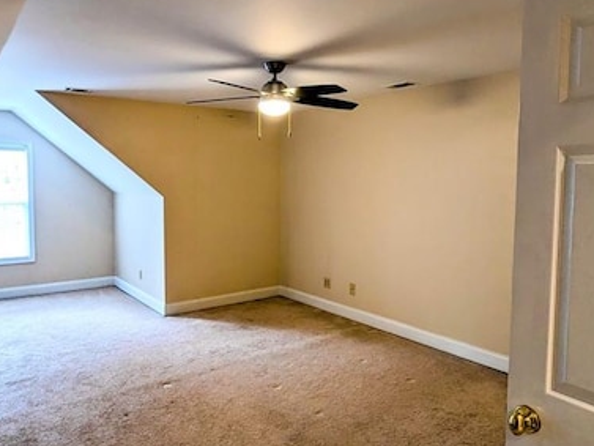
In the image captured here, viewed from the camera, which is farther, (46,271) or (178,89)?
(46,271)

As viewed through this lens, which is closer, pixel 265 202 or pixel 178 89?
pixel 178 89

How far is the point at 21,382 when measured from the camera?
3.47m

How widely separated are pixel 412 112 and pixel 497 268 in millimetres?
1512

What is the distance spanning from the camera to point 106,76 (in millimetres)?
3574

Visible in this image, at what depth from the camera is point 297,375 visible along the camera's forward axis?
3648mm

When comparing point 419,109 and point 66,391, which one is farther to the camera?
point 419,109

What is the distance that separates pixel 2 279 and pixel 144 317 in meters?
2.08

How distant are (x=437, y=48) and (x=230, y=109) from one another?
9.70 ft

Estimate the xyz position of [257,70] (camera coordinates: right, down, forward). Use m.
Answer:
(-0.28, -1.09, 3.39)

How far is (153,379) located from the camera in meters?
3.56

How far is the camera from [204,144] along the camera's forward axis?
17.3 feet

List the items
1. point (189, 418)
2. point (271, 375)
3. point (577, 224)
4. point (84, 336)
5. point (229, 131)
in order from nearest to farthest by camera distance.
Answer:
point (577, 224) < point (189, 418) < point (271, 375) < point (84, 336) < point (229, 131)

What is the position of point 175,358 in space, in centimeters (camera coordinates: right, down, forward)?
(-100, 110, 396)

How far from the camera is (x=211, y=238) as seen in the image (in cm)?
540

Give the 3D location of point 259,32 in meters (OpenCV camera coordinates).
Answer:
(-0.20, -1.02, 2.55)

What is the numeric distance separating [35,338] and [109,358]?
0.97 metres

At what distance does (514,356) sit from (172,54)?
2589 mm

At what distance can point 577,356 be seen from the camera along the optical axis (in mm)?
1049

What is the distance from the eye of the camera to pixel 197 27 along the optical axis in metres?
2.46

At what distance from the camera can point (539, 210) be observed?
109 centimetres

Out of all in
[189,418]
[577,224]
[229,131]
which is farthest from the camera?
[229,131]

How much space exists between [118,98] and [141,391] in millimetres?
2778
